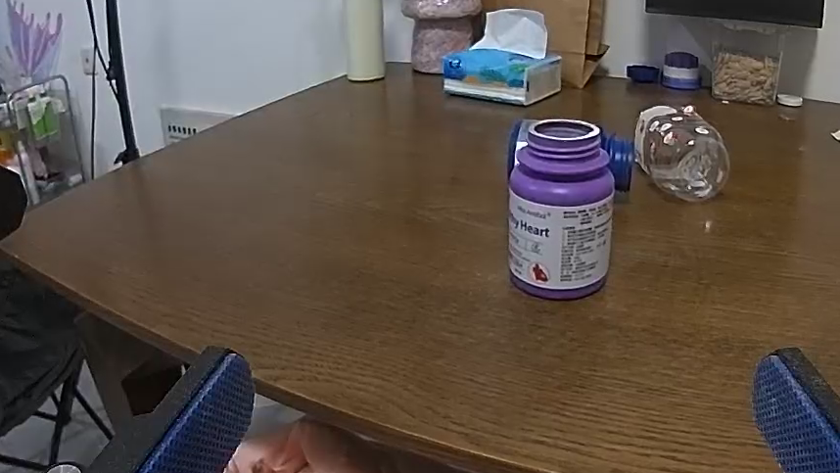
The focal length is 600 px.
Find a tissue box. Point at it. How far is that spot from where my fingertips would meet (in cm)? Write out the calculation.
Where the fingertips would meet: pixel (509, 338), depth ≈ 12.9 cm
Tissue box: pixel (483, 71), depth ≈ 79.1 cm
Forward = object depth - fingertip depth = 79.1 - 12.9 = 66.2 cm
Right of the fingertips ≈ -2.9 cm
Down from the fingertips ≈ -17.1 cm
Distance = √(forward² + right² + down²) = √(66.2² + (-2.9)² + (-17.1)²) = 68.4 cm
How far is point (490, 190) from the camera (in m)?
0.527
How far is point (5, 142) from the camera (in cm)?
147.2
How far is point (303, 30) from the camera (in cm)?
118.0
